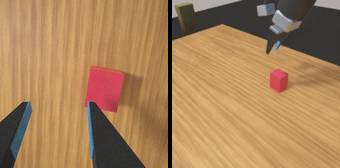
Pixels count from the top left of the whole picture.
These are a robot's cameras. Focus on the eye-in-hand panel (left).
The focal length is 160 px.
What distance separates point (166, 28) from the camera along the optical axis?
0.207m

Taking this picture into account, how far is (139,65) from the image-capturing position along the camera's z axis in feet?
0.716

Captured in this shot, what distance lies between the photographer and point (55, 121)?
0.794 feet

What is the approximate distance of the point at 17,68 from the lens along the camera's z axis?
229 mm

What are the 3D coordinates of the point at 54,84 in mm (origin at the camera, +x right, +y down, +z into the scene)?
(-45, 0, 230)

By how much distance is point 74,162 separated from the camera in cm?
25.3

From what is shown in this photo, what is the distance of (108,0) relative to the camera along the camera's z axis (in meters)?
0.205

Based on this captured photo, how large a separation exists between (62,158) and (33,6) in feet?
0.768

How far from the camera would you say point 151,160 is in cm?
24.5

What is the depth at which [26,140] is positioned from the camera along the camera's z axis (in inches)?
9.88

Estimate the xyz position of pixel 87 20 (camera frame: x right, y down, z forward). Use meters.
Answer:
(0.004, -0.086, 0.211)

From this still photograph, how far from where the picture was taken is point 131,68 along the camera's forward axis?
0.220m

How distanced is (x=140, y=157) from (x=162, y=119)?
0.229ft

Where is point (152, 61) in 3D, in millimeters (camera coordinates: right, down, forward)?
(93, -31, 216)
